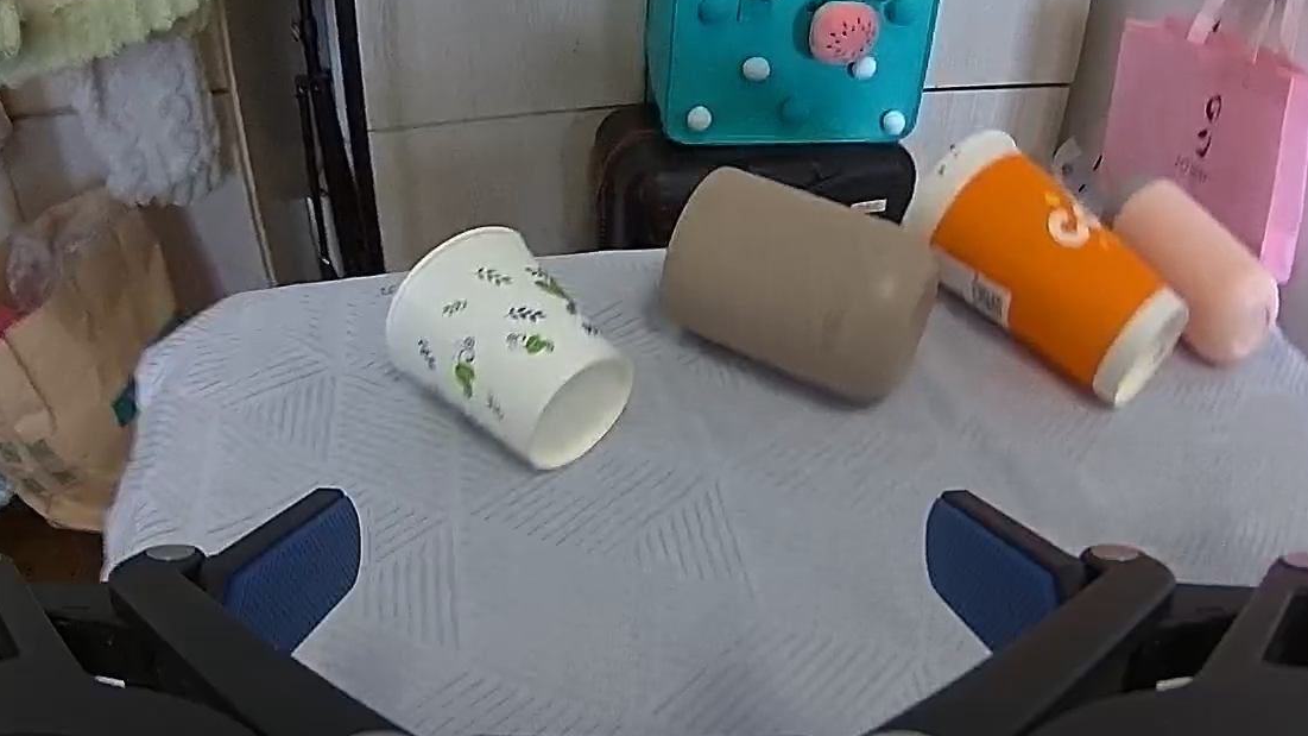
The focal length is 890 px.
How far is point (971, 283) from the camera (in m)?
0.40
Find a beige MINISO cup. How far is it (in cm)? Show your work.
Pixel: (816, 289)
Opposite edges: (674, 235), (922, 331)
Apparent size = √((922 - 674)² + (331 - 235)²) = 266 px
Real size ≈ 11.0 cm
Depth = focal length · real size / apparent size = 890 · 11.0 / 266 = 36.8 cm
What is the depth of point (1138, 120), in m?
1.01
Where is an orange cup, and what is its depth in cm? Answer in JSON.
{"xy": [1022, 251], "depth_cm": 38.2}
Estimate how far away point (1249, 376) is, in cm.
39.2
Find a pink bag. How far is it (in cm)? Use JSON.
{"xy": [1206, 112], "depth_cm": 89.7}
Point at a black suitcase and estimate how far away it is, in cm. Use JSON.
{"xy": [645, 176], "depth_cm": 91.6}
